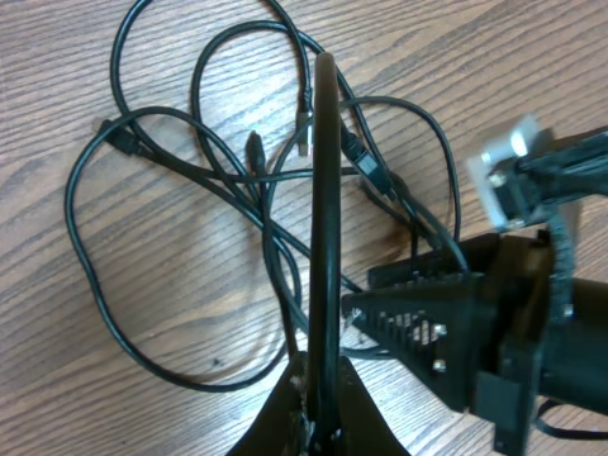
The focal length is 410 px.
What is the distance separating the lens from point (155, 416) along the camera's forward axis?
269mm

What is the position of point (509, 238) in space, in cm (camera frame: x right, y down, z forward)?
(10.6, 0.6, 20.5)

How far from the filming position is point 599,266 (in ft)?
1.124

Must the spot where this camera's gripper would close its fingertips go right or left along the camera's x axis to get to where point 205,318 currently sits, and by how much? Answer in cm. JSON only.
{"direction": "left", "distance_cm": 6.8}

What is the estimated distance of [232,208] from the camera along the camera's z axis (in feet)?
0.885

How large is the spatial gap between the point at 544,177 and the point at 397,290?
85mm

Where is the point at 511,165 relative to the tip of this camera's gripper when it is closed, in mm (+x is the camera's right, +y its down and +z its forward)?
(74, -58, 56)

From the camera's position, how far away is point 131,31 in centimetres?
24.9

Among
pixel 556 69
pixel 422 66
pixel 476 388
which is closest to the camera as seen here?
pixel 476 388

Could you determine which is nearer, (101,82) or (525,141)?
(525,141)

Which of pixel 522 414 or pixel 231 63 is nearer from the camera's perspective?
pixel 522 414

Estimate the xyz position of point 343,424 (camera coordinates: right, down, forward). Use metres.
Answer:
(0.006, 0.030, 0.061)

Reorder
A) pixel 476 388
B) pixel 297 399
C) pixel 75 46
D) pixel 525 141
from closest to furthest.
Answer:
pixel 297 399
pixel 525 141
pixel 476 388
pixel 75 46

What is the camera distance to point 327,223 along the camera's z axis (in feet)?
0.263

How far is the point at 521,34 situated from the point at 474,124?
8.2 cm

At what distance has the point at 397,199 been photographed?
29.3 cm

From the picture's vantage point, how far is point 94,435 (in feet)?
0.860

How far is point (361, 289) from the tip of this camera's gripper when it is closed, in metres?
0.202

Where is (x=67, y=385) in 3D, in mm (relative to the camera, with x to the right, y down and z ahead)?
(-143, 96, 256)

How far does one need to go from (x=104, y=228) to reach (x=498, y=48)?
306mm

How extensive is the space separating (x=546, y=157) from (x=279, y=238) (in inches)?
6.73

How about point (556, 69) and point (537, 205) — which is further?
point (556, 69)

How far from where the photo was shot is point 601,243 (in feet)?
1.119

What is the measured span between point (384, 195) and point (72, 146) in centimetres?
19.9

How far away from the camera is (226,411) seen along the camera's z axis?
0.279 m

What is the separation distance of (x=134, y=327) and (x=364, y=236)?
0.530 ft

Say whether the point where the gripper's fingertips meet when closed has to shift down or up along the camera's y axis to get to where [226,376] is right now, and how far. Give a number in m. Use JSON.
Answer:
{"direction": "down", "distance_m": 0.066}
